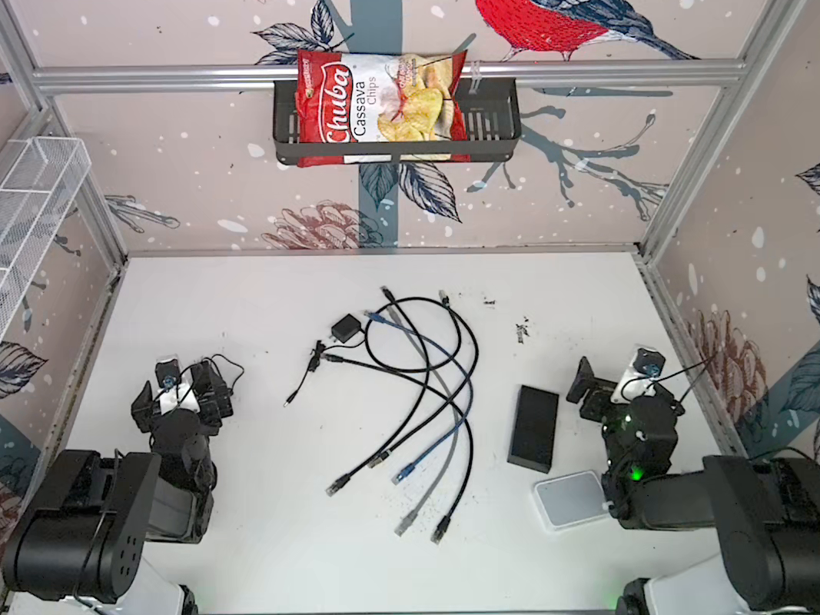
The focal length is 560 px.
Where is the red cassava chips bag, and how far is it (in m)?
(341, 97), 0.908 m
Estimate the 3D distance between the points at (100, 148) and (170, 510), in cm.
76.3
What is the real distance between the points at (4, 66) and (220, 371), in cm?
62.3
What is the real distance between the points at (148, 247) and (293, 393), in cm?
54.5
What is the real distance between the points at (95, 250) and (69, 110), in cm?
31.6
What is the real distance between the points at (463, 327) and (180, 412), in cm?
58.6
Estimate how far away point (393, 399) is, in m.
1.01
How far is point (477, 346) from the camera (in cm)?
106.5
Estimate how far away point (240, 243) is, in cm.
128.4
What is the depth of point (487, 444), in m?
0.94
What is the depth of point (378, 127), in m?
0.91
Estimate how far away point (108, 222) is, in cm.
122.0
